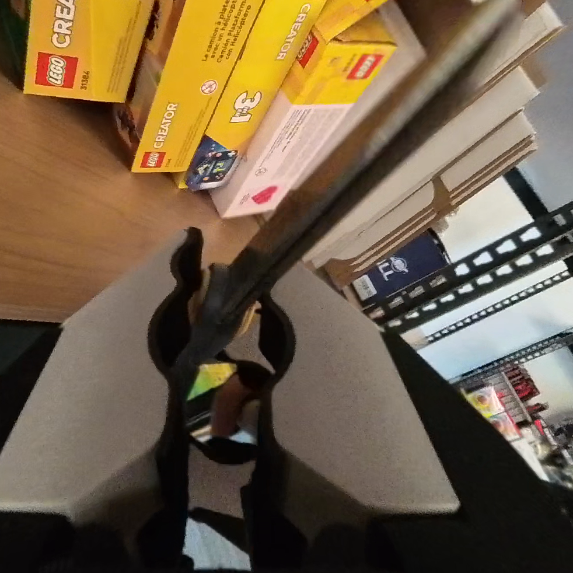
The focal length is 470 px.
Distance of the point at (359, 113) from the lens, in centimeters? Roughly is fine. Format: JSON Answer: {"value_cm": 38}
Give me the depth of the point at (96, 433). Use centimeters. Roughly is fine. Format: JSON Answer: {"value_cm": 7}
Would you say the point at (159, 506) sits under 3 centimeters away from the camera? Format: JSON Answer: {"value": false}
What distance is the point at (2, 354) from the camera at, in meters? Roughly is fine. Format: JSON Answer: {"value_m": 0.19}
